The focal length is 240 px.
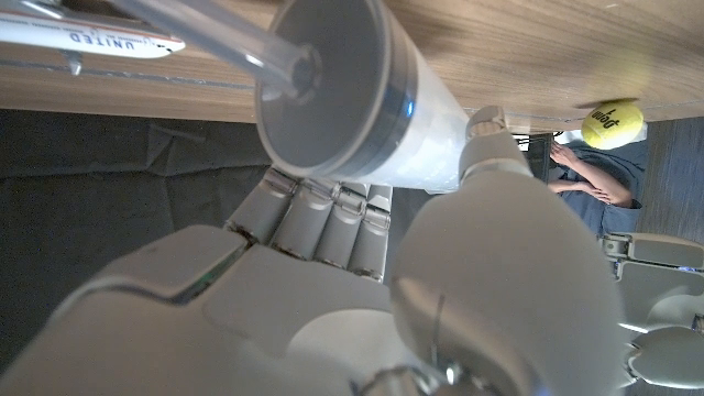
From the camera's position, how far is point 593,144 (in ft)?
1.307

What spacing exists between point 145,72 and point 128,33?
12.9 cm

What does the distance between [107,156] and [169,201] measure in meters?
0.122

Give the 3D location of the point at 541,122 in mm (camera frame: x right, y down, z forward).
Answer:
(435, -182, 574)

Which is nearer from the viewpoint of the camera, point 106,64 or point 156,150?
point 106,64

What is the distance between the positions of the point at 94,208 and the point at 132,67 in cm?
38.9

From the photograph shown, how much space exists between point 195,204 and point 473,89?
552 mm

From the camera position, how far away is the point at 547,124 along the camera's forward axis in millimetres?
609

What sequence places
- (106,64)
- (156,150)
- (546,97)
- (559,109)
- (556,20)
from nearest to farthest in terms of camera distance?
(556,20)
(106,64)
(546,97)
(559,109)
(156,150)

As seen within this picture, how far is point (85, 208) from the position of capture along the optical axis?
459 millimetres

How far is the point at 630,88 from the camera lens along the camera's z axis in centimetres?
31.5

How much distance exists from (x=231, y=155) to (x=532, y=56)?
531 millimetres

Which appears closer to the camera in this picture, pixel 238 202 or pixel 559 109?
pixel 559 109

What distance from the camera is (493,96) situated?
339 mm

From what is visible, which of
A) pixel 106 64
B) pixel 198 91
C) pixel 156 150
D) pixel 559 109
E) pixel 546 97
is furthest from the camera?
pixel 156 150

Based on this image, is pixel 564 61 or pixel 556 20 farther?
pixel 564 61

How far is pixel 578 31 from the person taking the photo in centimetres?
17.5

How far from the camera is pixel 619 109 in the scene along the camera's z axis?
0.360 metres

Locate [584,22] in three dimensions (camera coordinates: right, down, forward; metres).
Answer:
(0.153, -0.114, 0.164)

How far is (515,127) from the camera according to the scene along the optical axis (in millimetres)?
646

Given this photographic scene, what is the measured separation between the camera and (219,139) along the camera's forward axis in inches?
20.39

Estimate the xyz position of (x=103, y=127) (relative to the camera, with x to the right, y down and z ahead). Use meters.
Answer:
(-0.464, -0.135, 0.449)

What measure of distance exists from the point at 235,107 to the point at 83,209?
1.188ft
